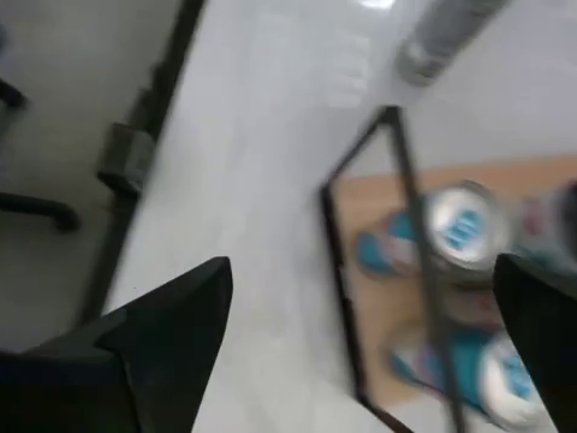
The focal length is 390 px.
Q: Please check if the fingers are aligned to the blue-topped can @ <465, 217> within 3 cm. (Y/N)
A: N
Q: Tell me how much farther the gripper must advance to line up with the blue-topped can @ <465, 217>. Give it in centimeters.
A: 11.8
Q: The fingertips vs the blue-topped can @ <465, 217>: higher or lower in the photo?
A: lower
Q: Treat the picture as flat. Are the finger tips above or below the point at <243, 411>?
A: above
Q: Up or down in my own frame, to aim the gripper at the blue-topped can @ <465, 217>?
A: down
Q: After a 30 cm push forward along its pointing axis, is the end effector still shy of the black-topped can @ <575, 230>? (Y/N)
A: N
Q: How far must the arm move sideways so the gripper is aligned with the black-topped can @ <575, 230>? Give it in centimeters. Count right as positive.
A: +12.9
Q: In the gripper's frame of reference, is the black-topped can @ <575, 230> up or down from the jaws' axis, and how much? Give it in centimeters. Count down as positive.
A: +2.7
